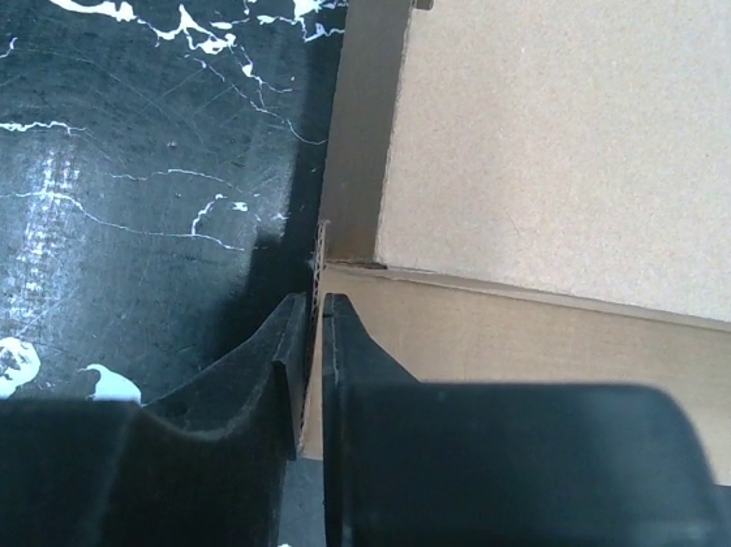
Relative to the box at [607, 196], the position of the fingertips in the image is lower.
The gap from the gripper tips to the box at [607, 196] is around 8.2 cm.
